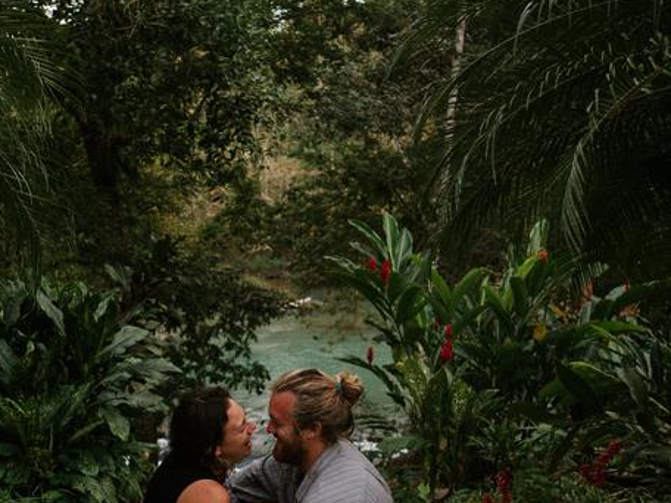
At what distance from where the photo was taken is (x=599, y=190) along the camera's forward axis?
4.31 meters

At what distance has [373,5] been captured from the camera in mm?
11931

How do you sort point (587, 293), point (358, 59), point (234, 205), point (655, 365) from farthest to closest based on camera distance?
point (358, 59) > point (234, 205) > point (587, 293) > point (655, 365)

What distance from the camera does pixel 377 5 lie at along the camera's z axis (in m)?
12.1

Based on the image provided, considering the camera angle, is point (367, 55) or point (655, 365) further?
point (367, 55)

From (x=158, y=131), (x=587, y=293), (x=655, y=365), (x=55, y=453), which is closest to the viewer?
(x=655, y=365)

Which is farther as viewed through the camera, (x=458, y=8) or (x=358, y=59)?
(x=358, y=59)

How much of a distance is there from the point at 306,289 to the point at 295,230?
99cm

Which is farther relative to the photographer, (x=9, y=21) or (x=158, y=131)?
(x=158, y=131)

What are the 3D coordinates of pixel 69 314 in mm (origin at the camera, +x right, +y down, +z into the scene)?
(-1744, 408, 5342)

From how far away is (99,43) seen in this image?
7.34 meters

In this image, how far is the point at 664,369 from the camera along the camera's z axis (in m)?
4.08

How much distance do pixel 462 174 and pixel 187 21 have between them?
400 cm

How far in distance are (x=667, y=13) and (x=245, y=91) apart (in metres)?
4.67

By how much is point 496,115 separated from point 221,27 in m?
3.96

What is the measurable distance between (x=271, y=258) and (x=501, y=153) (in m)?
10.3

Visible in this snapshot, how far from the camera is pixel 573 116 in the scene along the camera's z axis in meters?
4.35

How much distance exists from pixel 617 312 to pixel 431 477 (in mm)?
2765

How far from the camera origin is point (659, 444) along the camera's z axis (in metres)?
3.77

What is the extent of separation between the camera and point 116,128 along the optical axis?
315 inches

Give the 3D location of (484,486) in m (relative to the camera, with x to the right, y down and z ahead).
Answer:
(0.94, 1.49, 5.35)

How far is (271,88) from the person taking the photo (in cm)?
831

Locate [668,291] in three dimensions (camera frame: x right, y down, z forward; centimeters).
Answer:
(201, 25, 531)
